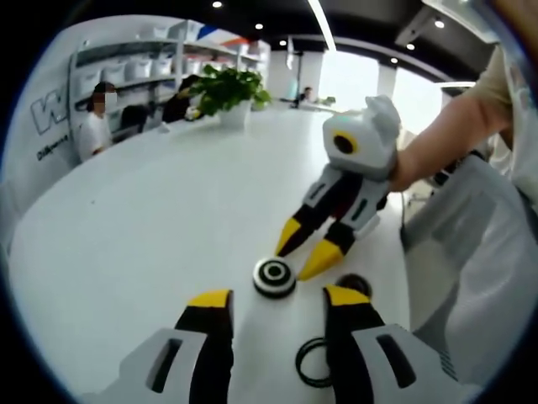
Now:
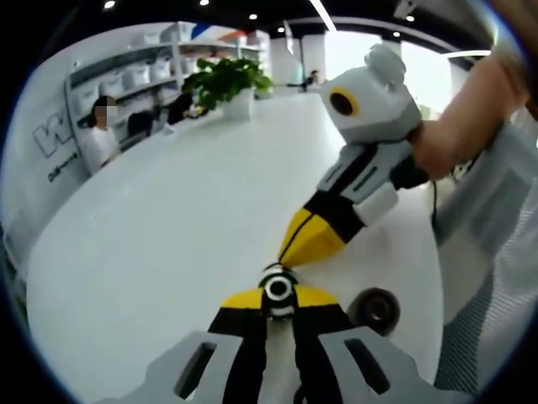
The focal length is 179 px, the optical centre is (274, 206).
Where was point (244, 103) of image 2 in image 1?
[241, 114]
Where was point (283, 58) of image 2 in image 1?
[280, 71]
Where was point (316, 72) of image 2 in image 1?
[309, 89]
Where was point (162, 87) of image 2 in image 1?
[160, 84]
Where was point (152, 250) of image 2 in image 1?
[158, 237]
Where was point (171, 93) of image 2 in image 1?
[166, 91]
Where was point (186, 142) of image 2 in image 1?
[183, 143]
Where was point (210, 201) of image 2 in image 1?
[213, 200]
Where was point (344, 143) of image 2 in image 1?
[326, 163]
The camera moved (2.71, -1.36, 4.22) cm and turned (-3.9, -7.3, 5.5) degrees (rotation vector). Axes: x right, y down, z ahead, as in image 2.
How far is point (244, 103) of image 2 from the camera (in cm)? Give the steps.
Match in image 1: (241, 114)
Lens distortion: too large to triangulate
Estimated depth ≈ 64.4 cm
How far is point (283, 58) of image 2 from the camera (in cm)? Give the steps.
Match in image 1: (280, 71)
Lens distortion: too large to triangulate
Estimated depth ≈ 358.5 cm
